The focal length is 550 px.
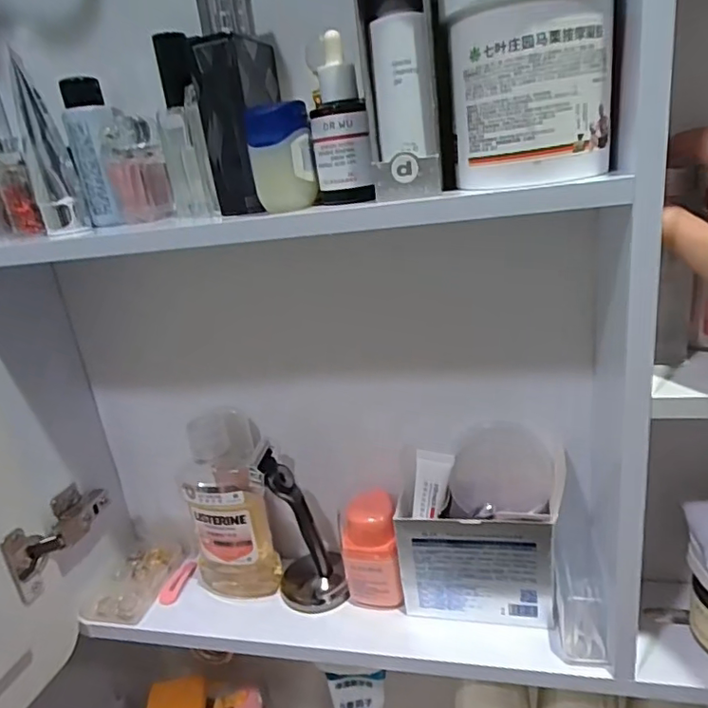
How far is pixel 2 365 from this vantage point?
442mm

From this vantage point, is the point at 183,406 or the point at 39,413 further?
the point at 183,406

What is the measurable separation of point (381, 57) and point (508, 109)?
0.243ft

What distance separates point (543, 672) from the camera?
40.8 centimetres

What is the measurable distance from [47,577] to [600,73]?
542mm

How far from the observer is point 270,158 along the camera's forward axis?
32.9 centimetres

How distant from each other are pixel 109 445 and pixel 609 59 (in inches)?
20.56

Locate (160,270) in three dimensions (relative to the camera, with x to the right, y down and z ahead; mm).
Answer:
(-206, -89, 587)

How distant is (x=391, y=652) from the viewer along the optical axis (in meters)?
0.456

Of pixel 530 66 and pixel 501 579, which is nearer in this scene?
pixel 530 66

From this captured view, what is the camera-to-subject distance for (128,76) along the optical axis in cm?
41.8

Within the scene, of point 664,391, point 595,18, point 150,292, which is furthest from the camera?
point 150,292

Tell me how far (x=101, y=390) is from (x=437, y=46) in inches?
16.97

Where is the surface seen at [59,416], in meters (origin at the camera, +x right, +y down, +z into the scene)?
(-0.269, 0.057, 0.503)

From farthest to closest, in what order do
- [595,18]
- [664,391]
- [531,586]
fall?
1. [531,586]
2. [664,391]
3. [595,18]

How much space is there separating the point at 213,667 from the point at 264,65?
59.7 centimetres

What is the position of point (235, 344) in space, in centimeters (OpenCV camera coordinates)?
(-14.0, -1.1, 65.3)

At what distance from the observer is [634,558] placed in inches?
13.82

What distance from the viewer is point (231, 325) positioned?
0.649m

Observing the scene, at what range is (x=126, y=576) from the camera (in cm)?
52.5

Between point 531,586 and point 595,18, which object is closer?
point 595,18

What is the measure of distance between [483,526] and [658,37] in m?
0.322

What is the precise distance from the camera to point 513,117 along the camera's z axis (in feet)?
0.936
